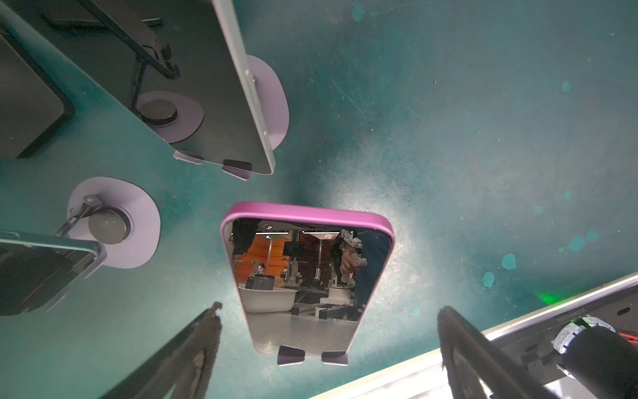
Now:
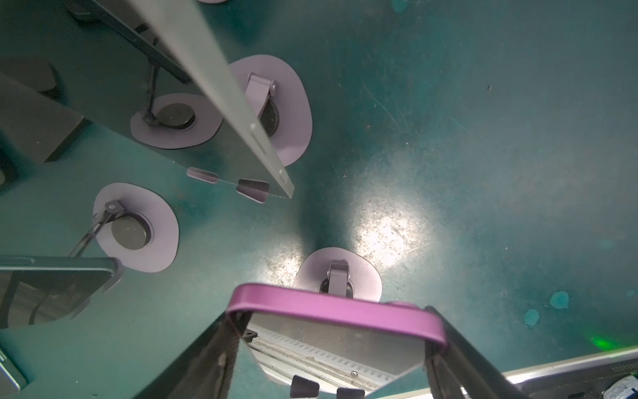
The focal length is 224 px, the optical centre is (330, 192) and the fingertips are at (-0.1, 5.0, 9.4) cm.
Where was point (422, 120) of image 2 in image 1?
[383, 109]
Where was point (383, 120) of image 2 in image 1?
[351, 110]
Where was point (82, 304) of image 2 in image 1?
[60, 292]
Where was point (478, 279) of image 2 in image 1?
[442, 248]
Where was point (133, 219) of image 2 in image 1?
[112, 213]
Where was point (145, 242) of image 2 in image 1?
[124, 236]
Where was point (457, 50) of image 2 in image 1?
[407, 51]
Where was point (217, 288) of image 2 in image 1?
[198, 279]
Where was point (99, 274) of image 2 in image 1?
[82, 256]
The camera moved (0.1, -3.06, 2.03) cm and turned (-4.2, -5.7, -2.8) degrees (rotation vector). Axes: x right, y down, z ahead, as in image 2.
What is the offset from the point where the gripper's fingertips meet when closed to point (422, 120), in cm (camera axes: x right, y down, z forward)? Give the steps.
Match in image 1: (383, 109)
Lens distortion: small, but non-square pixels can throw off triangulation
Estimated depth ≈ 17.6 cm
Right of the camera ≈ 7.2 cm
Down from the camera ≈ -5.3 cm
Offset = (right, down, depth) − fingertips = (7.2, -5.3, 17.6) − (-0.1, 5.0, 9.4) = (7.3, -10.3, 8.2) cm
Would the fingertips close on that exact spot? no
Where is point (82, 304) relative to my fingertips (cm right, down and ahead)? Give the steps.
Match in image 1: (60, 292)
Lens distortion: small
Without the rotation = (60, 292) rotated by (4.2, 5.7, 2.8) degrees = (111, 253)
Parallax in y = 253 − 304 = -51 px
Pixels from centre = 253 − 192 = 61 px
Depth = (focal length × move down − pixels from centre × move ahead) / parallax = (224 × (-3.06) − 61 × 2.03) / (-51) = (-685.44 − 123.83) / (-51) = -809.27 / (-51) = 15.9 cm
Right of the camera ≈ -17.7 cm
Down from the camera ≈ 7.4 cm
Offset = (right, down, depth) − fingertips = (-17.7, 7.4, 15.9) − (-0.1, 5.0, 9.4) = (-17.6, 2.4, 6.5) cm
Would the fingertips close on that exact spot? no
